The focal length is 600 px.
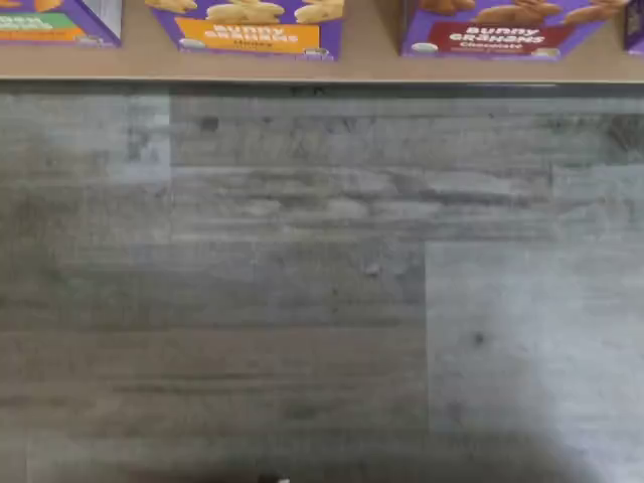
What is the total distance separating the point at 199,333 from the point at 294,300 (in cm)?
9.6

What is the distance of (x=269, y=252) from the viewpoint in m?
0.59

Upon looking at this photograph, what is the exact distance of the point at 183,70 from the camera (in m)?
0.52

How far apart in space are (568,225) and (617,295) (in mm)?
83

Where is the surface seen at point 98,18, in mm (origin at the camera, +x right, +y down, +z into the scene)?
(-177, -178, 465)

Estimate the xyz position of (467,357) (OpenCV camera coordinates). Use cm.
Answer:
(13.3, 10.2, 59.1)

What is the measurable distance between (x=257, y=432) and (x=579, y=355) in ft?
1.05

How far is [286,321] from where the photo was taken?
1.927ft

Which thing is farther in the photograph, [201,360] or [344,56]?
[201,360]

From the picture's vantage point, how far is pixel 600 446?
593 millimetres

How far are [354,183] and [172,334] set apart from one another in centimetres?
22.9

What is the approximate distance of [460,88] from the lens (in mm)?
596

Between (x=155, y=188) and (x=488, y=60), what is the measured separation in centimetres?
32.8

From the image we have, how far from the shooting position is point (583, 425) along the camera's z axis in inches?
23.33

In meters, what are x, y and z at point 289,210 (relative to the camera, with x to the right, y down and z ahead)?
(-0.040, -0.041, 0.589)

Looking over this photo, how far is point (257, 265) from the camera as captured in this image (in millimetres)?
588

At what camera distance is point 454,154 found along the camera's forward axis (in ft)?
1.95

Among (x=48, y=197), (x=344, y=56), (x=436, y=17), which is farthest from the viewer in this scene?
(x=48, y=197)

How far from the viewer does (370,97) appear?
0.59m

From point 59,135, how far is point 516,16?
424 mm

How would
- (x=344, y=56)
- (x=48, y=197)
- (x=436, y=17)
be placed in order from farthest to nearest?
(x=48, y=197) > (x=344, y=56) > (x=436, y=17)

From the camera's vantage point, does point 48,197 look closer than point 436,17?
No
